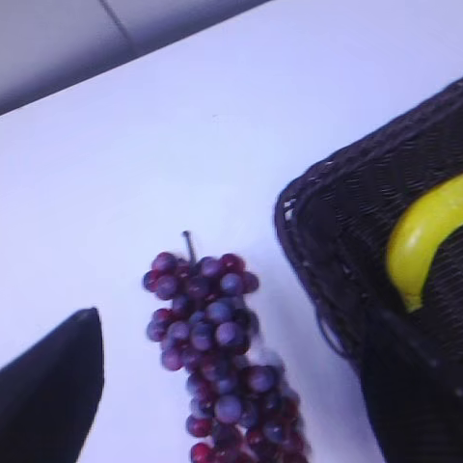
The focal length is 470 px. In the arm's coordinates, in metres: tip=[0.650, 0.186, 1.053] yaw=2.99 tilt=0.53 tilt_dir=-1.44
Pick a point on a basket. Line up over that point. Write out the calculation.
Basket: pixel (442, 368)
Where the gripper would land: (278, 305)
Gap right in the picture ≈ 0.042 m
Gap up in the picture ≈ 0.000 m
Picture right, in the arm's axes = (cos(yaw), sin(yaw)) = (cos(2.99), sin(2.99)) = (-0.989, 0.151)
Picture up, in the arm's axes = (-sin(yaw), cos(yaw)) = (-0.151, -0.989)
Move = gap right × picture right + gap up × picture up = 0.042 × (-0.989, 0.151) + 0.000 × (-0.151, -0.989) = (-0.042, 0.006) m
Target = tip + move = (0.650, 0.186) + (-0.042, 0.006) = (0.608, 0.192) m
Distance to move = √((-0.042)² + 0.006²) = 0.042 m
Already lined up (within 0.02 m)? 0.042 ≥ 0.02, so no
